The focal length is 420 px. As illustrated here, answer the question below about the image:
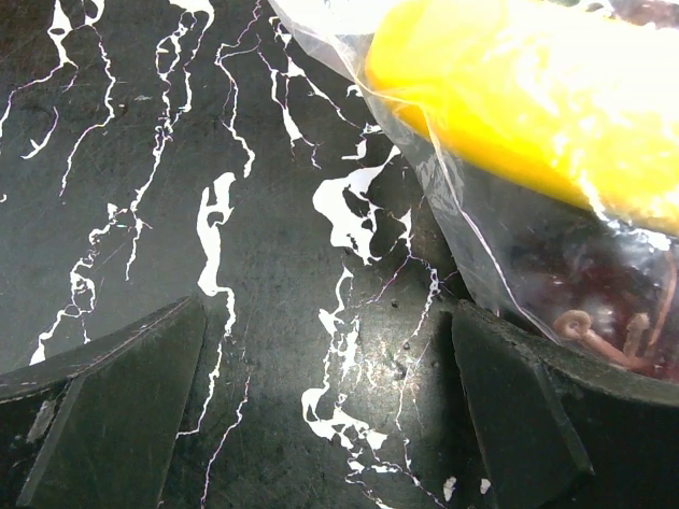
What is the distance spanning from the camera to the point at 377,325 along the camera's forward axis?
0.505 feet

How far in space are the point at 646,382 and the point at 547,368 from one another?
0.055 feet

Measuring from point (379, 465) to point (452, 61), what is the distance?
12.1 cm

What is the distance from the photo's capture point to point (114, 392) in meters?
0.088

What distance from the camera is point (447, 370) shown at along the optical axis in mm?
149

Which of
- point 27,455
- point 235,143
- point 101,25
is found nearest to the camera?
point 27,455

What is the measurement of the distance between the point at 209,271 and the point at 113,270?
0.037 m

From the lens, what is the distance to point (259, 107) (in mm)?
188

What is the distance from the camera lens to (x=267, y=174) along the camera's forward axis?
176mm

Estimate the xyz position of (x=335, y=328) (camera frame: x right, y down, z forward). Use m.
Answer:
(-0.002, 0.027, 0.153)

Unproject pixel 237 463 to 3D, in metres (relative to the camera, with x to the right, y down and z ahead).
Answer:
(-0.034, 0.069, 0.136)

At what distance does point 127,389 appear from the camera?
0.094 metres

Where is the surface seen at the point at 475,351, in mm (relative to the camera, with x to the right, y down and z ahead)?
(40, 29, 125)

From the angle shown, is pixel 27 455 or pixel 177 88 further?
pixel 177 88

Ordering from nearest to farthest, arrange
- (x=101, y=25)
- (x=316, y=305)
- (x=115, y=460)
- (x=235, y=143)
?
(x=115, y=460), (x=316, y=305), (x=235, y=143), (x=101, y=25)

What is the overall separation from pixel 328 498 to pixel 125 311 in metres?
0.097

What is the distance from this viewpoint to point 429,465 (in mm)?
138

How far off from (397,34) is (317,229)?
8.0 cm

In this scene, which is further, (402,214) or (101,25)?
(101,25)

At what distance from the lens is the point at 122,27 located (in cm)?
20.4

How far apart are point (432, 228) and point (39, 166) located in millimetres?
167

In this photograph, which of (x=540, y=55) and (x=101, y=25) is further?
(x=101, y=25)

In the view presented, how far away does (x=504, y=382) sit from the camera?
10.5 centimetres
